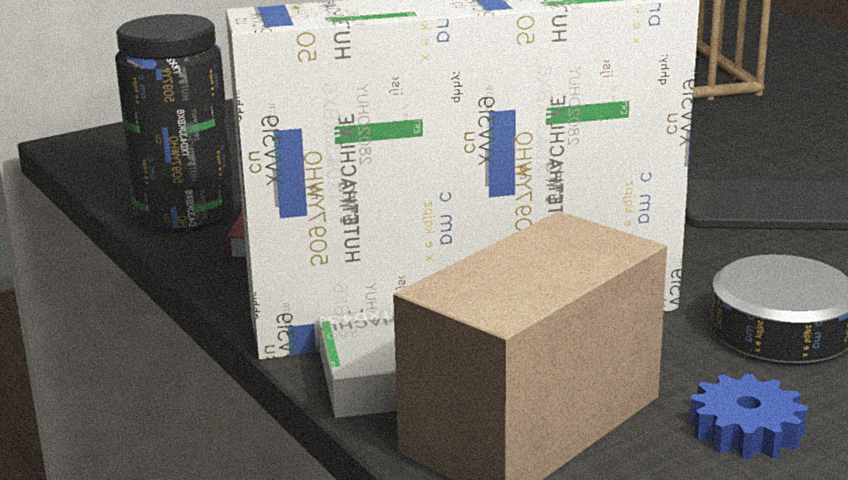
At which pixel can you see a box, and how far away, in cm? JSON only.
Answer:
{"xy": [446, 139], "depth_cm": 75.2}

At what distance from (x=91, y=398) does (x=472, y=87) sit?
27.92 inches

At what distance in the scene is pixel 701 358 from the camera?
77.6 cm

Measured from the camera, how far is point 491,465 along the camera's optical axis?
644 millimetres

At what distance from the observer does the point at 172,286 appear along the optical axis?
881 mm

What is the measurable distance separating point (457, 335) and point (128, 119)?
0.396 meters

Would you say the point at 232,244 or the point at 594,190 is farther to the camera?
the point at 232,244

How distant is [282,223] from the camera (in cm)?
75.3

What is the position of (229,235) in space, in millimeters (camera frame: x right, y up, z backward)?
(-134, 3, -911)

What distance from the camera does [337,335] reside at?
0.757m

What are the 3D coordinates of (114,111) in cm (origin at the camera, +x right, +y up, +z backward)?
(-28.5, 11.8, -121.5)

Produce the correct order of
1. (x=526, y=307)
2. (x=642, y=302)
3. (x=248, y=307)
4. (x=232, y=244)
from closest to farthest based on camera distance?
(x=526, y=307) → (x=642, y=302) → (x=248, y=307) → (x=232, y=244)

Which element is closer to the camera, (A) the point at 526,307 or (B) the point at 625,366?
(A) the point at 526,307

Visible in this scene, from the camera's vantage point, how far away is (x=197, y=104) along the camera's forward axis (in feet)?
3.015

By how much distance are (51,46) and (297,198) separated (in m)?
0.508

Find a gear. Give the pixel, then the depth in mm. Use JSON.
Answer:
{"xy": [748, 416], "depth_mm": 688}

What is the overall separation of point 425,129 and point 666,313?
0.668 ft

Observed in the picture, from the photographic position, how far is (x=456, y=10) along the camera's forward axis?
73.5 centimetres

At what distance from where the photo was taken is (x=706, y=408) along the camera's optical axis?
696mm
